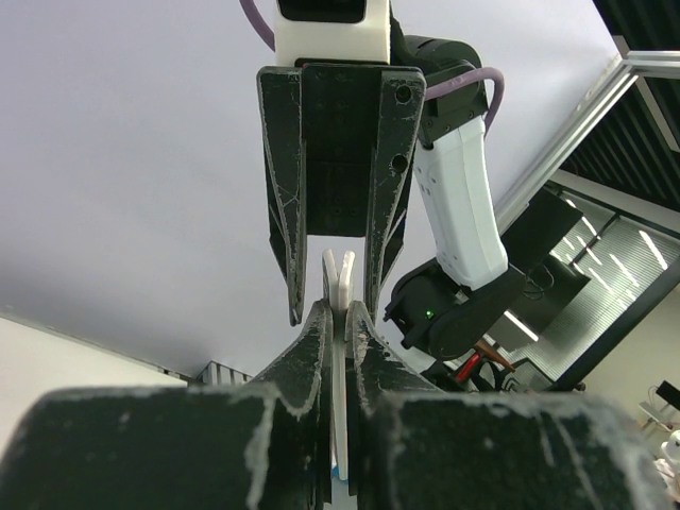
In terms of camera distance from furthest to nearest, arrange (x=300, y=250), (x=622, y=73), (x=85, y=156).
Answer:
(x=622, y=73), (x=85, y=156), (x=300, y=250)

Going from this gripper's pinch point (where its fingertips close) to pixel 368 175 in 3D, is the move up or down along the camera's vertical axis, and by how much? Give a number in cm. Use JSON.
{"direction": "up", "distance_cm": 6.4}

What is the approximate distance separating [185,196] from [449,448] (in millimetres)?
658

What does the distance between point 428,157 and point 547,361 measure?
403.4 centimetres

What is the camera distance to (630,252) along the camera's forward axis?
12.675 ft

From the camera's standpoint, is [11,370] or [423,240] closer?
[11,370]

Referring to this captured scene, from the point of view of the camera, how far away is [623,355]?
136.71 inches

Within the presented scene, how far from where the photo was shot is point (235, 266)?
70.9 centimetres

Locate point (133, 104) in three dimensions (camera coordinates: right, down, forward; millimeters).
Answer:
(-288, -202, 555)

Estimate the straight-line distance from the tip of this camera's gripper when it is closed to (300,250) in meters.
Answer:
0.06

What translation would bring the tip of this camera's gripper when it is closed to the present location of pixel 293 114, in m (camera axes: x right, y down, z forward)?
(-0.023, -0.088, 0.054)

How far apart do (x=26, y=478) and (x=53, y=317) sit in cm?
75.7

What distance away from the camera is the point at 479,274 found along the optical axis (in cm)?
42.5

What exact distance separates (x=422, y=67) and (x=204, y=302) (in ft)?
1.85

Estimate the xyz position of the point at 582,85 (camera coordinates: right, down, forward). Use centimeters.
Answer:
(45.8, -32.7, 79.5)

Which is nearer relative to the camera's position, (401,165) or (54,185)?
(401,165)

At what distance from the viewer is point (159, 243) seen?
64.9cm

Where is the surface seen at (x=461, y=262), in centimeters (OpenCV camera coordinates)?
(11.5, 0.9, 41.4)

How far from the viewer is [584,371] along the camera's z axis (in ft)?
11.70

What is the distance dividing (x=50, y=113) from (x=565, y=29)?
32.47 inches

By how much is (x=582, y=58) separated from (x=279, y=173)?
0.80 m

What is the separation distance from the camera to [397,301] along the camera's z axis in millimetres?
474

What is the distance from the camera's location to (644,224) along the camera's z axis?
12.794 ft

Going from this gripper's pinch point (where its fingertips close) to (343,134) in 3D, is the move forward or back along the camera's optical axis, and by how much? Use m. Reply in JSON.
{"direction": "forward", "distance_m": 0.072}

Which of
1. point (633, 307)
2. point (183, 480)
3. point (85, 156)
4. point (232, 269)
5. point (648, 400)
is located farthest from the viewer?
point (633, 307)

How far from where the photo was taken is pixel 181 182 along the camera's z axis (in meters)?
0.62

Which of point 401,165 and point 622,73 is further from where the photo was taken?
point 622,73
